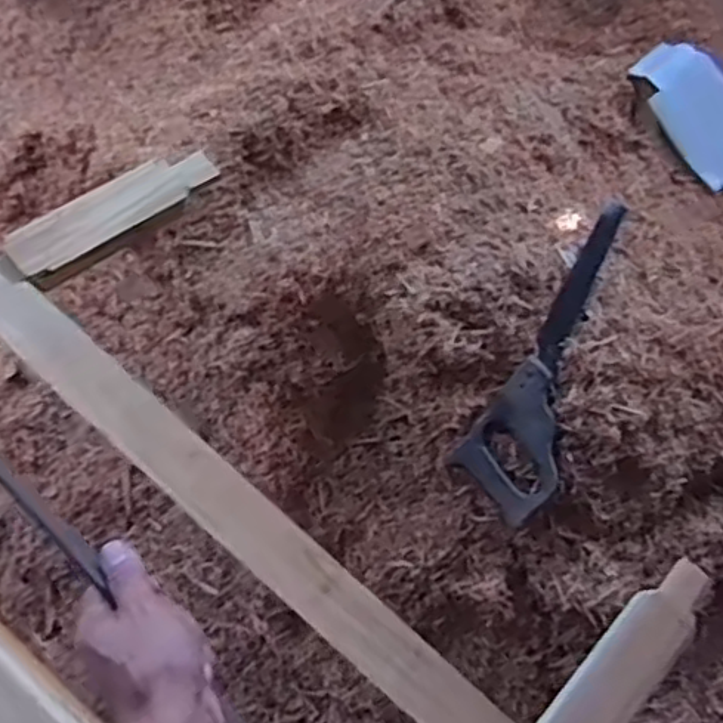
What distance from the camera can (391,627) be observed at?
68.9cm

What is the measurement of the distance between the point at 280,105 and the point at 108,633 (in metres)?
0.66

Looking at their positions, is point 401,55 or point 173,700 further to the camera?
point 401,55

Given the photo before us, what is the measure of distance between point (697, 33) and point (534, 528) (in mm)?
682

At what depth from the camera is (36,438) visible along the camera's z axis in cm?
116.6

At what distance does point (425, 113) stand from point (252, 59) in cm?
21.3

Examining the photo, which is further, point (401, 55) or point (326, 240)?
point (401, 55)

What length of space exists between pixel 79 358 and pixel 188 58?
0.48 m

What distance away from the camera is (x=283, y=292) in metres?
0.95

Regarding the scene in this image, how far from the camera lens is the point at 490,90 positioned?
972 mm

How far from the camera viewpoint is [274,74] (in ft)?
3.21

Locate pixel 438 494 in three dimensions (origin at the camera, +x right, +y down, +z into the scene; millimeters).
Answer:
(90, 155, 984)

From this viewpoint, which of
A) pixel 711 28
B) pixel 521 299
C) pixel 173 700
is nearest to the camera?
pixel 173 700

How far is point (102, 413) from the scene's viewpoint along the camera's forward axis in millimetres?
715

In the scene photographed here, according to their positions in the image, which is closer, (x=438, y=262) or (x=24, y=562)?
(x=438, y=262)

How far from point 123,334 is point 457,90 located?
0.52 m

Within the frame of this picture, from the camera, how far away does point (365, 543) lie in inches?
39.29

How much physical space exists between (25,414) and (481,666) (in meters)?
0.69

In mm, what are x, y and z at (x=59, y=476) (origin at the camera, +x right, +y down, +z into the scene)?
(-397, 152, 1141)

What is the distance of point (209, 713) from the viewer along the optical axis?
49.1 centimetres

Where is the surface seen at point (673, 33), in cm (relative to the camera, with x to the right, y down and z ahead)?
(40.7, -42.8, 108.8)

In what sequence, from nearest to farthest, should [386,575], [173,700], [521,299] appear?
1. [173,700]
2. [521,299]
3. [386,575]

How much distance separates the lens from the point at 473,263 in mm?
892
